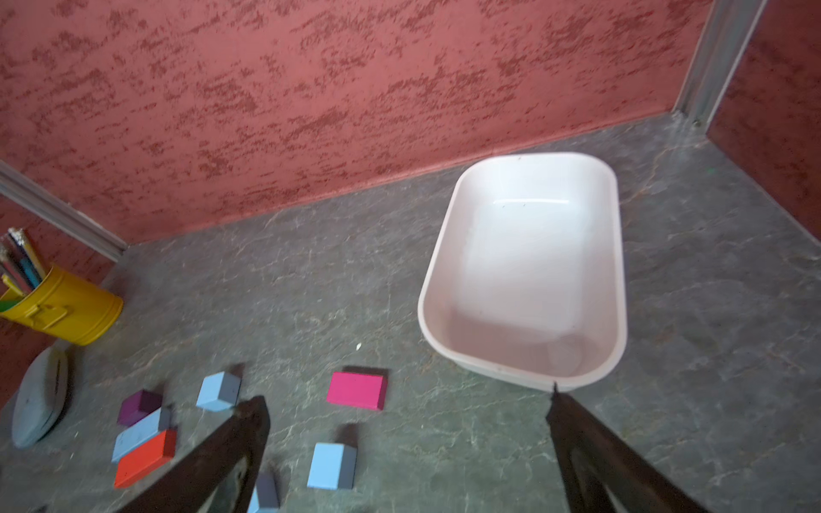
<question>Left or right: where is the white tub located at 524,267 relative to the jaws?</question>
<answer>right</answer>
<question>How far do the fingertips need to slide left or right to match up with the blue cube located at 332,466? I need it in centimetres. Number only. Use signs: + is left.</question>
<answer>6.5</answer>
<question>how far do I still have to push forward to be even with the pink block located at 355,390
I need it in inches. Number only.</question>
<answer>5.7</answer>
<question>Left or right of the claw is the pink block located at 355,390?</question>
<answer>left</answer>
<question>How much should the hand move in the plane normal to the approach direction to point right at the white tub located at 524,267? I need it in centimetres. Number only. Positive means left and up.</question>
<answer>(-13.7, -7.7)</answer>
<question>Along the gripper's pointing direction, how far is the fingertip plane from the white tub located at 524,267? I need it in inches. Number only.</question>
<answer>9.1</answer>
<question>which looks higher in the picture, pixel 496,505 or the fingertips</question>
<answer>the fingertips</answer>
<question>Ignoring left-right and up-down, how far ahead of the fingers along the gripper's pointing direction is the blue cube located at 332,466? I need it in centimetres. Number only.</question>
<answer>8.3</answer>
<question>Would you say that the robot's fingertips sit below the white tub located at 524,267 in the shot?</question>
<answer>yes</answer>
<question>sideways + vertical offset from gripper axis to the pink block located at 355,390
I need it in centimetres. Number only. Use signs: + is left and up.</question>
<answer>(5.3, -16.6)</answer>
